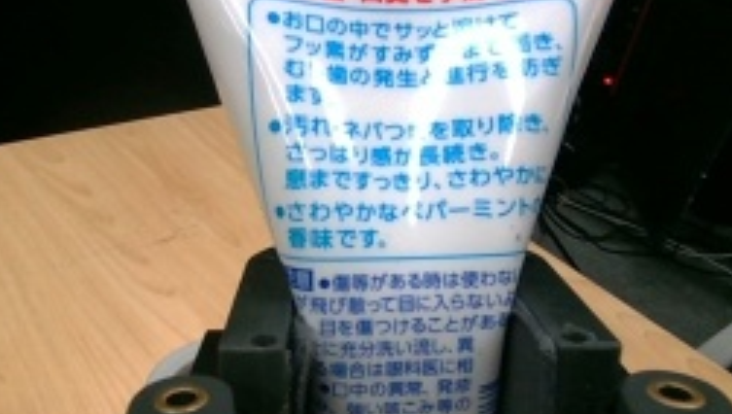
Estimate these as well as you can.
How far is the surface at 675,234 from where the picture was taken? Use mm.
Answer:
1764mm.
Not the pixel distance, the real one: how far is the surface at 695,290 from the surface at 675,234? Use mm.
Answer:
210mm.
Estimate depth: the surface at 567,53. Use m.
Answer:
0.075m.
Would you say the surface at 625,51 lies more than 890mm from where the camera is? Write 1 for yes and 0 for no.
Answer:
1
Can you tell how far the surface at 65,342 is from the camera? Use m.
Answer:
0.303m.
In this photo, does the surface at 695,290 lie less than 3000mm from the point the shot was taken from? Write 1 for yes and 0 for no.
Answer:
1
